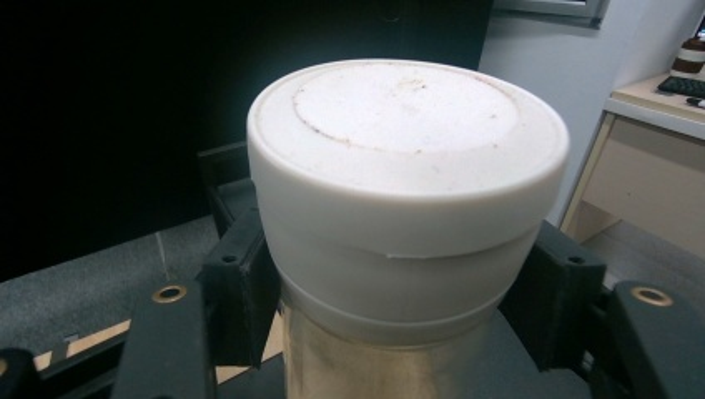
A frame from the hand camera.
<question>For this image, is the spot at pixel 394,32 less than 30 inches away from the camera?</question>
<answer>No</answer>
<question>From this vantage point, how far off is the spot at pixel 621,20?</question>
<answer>42.4 inches</answer>
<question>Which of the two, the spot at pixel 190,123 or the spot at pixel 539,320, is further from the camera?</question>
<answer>The spot at pixel 190,123</answer>
